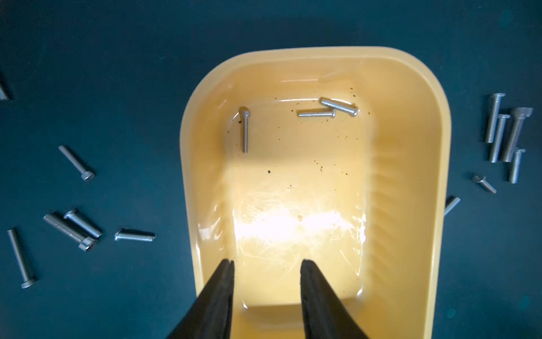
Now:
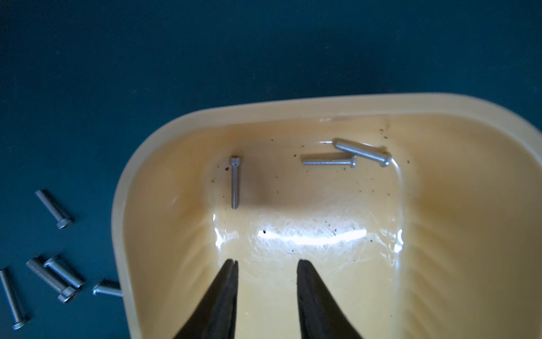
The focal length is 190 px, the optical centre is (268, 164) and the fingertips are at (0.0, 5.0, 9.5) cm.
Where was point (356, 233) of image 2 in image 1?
[336, 169]
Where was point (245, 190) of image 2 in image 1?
[253, 139]
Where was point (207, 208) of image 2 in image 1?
[224, 154]
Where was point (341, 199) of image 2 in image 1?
[325, 143]
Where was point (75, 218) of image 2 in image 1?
[96, 172]
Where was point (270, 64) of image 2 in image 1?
[273, 41]
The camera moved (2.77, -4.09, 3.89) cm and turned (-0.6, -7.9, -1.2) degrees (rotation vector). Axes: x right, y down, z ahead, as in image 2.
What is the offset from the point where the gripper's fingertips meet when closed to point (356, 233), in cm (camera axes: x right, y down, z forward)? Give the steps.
In image 1: (336, 169)
Lens distortion: small
Corrected for the turn = (336, 169) rotated by (0.6, 7.9, 1.2) degrees = (367, 169)
Shift in y = 169 − 233 = -64 px
Pixels from centre = 169 − 164 = 5 px
Depth = (focal length × move down − pixels from centre × move ahead) / shift = (190 × (-4.09) − 5 × 3.89) / (-64) = (-777.1 − 19.45) / (-64) = -796.55 / (-64) = 12.4 cm
Right of the camera ≈ 5.8 cm
Down from the camera ≈ 4.2 cm
Offset = (right, down, depth) − fingertips = (5.8, 4.2, 12.4) − (0.0, 5.0, 9.5) = (5.8, -0.8, 2.9) cm
Is that point where the fingertips would close? no
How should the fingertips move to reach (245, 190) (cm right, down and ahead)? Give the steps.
In image 1: (253, 139)
Lens distortion: small
Corrected for the turn = (253, 139) rotated by (0.6, 7.9, 1.2) degrees = (280, 137)
Shift in y = 137 − 190 = -53 px
Pixels from centre = 137 − 164 = -27 px
Depth = (focal length × move down − pixels from centre × move ahead) / shift = (190 × (-4.09) − (-27) × 3.89) / (-53) = (-777.1 − (-105.03)) / (-53) = -672.07 / (-53) = 12.7 cm
Right of the camera = (x − centre x) × depth / focal length = (245 − 268) × 12.7 / 190 = -1.5 cm
Down from the camera = (y − centre y) × depth / focal length = (190 − 164) × 12.7 / 190 = 1.7 cm
Offset = (right, down, depth) − fingertips = (-1.5, 1.7, 12.7) − (0.0, 5.0, 9.5) = (-1.5, -3.3, 3.2) cm
Is that point where the fingertips would close? no
